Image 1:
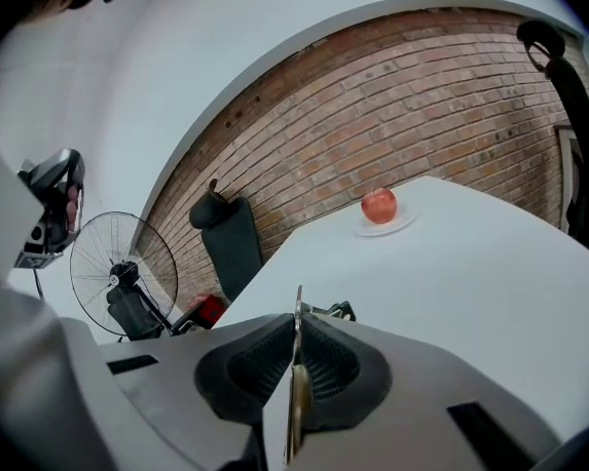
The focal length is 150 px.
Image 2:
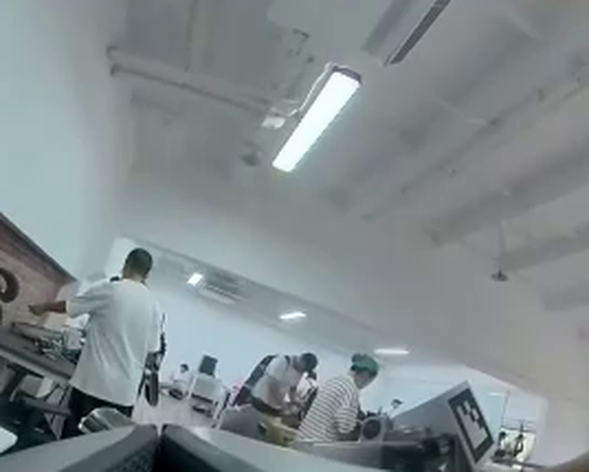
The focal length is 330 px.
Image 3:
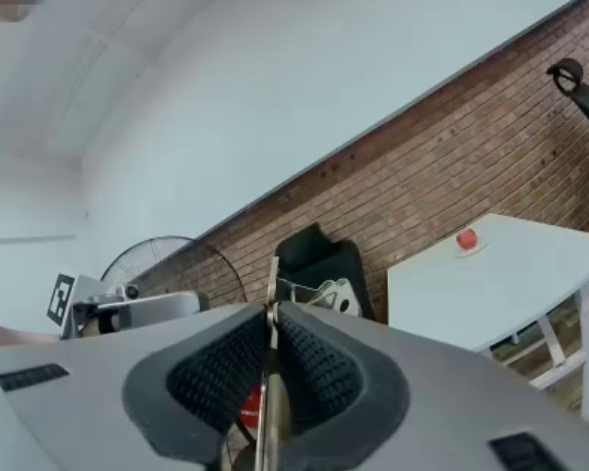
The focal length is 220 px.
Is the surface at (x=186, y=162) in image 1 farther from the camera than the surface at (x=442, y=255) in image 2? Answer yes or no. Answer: no
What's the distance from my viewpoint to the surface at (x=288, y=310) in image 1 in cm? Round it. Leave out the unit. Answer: 25
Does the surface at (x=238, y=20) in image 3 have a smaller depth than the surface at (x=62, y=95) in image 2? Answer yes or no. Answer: yes
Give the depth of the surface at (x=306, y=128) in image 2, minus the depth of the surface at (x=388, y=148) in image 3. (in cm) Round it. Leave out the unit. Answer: 137
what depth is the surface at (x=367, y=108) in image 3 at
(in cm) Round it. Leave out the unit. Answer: 100
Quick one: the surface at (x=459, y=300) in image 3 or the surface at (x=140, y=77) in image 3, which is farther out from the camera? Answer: surface at (x=140, y=77) in image 3
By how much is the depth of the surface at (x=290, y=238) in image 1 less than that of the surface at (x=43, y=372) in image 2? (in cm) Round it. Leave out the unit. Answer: 70
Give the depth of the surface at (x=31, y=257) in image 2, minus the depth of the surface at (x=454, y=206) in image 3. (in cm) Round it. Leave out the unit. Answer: 80
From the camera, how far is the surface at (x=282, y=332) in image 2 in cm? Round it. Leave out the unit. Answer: 551
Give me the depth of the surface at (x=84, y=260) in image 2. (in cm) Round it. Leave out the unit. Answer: 280
